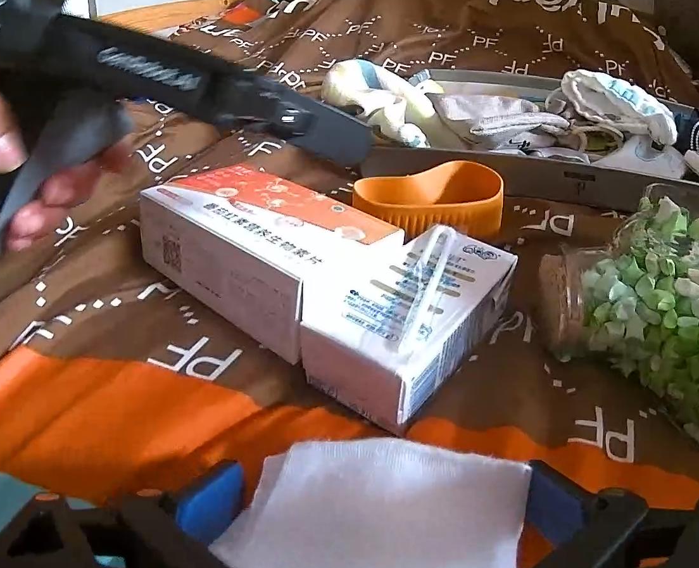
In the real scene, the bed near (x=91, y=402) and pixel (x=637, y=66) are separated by 67.9 cm, point to point.
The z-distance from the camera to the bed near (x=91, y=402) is 17.0 cm.
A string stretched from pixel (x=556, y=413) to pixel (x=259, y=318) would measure 13.5 cm.
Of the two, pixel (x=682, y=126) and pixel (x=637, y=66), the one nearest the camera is pixel (x=682, y=126).
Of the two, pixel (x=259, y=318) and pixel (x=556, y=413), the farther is pixel (x=259, y=318).
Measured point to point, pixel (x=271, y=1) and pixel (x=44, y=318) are 98.4 cm apart.
